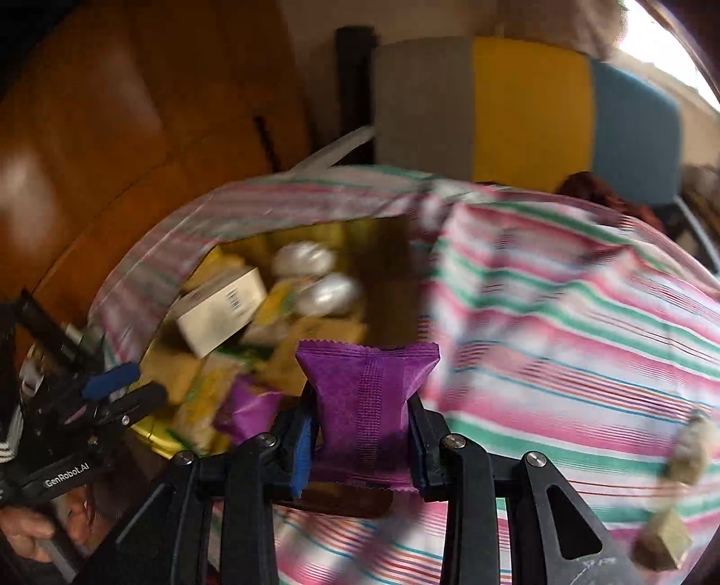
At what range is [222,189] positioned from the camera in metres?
0.670

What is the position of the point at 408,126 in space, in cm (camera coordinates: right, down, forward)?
(17.2, -65.1, 78.1)

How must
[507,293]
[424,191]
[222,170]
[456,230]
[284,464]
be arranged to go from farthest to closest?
[222,170]
[424,191]
[456,230]
[507,293]
[284,464]

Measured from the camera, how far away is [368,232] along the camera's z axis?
0.998 feet

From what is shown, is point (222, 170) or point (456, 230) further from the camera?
point (222, 170)

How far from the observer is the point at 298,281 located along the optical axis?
296mm

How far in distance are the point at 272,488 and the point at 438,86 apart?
100.2 centimetres

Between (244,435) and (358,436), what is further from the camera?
(244,435)

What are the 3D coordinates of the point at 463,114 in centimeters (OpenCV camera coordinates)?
(32.9, -63.1, 65.2)

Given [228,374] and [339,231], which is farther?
[339,231]

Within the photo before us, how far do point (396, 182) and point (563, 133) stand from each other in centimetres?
62.2

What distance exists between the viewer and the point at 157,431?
223mm

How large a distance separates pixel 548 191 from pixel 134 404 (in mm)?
1008

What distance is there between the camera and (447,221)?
1.030ft

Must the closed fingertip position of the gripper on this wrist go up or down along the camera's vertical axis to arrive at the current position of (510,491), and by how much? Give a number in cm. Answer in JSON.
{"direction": "down", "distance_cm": 2.0}

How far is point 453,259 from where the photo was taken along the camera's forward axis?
284mm

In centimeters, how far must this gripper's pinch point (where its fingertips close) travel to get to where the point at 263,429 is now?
11.0

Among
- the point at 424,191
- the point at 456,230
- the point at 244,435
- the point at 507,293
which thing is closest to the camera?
the point at 244,435

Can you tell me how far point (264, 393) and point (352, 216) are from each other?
299 millimetres

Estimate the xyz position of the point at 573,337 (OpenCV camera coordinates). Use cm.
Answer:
(21.0, 2.2, 21.0)

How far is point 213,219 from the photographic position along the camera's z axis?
0.543 meters

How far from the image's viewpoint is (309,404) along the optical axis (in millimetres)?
102

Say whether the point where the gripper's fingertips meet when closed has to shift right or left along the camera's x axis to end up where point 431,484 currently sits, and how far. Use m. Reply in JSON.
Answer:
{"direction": "right", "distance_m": 0.020}

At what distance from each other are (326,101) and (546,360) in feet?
4.705

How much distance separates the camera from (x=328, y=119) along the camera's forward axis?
1.138 meters

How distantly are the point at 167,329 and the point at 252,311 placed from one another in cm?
11.2

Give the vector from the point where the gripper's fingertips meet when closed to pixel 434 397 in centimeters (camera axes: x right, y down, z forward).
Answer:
(5.9, 2.8, 7.6)
